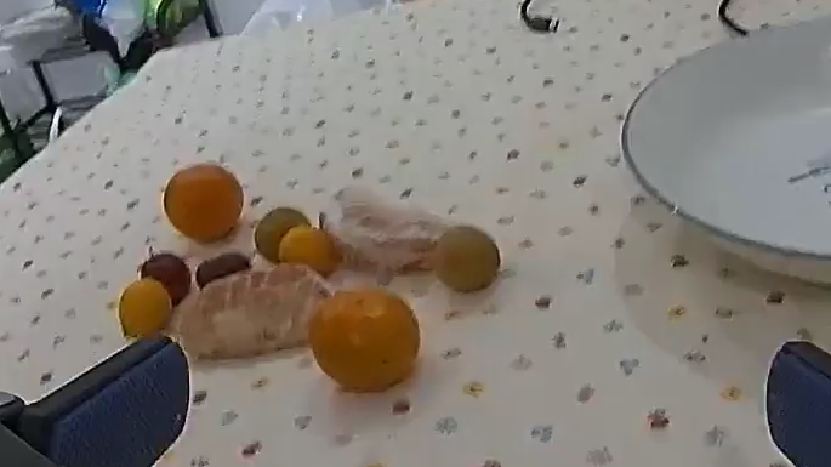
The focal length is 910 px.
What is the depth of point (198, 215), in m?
0.438
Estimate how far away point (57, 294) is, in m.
0.431
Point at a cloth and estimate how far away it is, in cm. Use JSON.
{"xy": [579, 437], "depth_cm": 28.0}
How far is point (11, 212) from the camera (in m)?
0.536
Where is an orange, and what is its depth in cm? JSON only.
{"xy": [363, 332], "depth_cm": 31.2}
